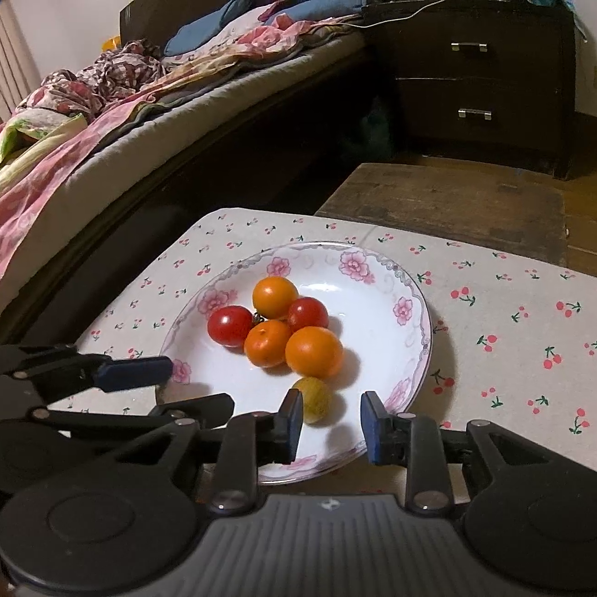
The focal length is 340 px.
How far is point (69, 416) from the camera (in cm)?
10.2
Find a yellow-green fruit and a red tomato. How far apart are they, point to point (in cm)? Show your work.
Yellow-green fruit: at (317, 394), depth: about 18.8 cm
Red tomato: at (307, 312), depth: about 22.6 cm
Gap across the image: about 4.7 cm
Depth gap = 22.6 - 18.8 = 3.8 cm
Total distance = sqrt(gap across the image^2 + depth gap^2) = sqrt(4.7^2 + 3.8^2) = 6.0 cm
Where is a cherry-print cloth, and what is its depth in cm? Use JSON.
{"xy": [580, 363], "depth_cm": 17.9}
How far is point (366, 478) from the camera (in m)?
0.177
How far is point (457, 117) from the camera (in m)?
0.777
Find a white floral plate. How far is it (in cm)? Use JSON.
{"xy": [378, 312], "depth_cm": 23.5}
